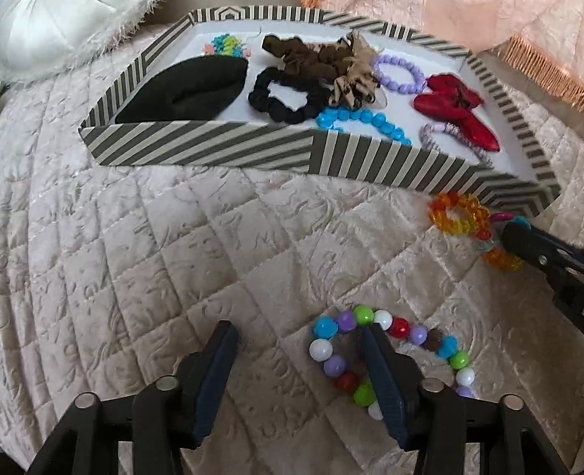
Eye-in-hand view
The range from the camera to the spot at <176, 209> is 0.151 m.
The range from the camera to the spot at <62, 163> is 0.171 m.
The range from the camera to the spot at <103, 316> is 0.117 m.
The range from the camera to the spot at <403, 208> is 0.162 m.
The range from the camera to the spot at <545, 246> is 0.118 m.
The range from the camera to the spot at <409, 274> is 0.140 m.
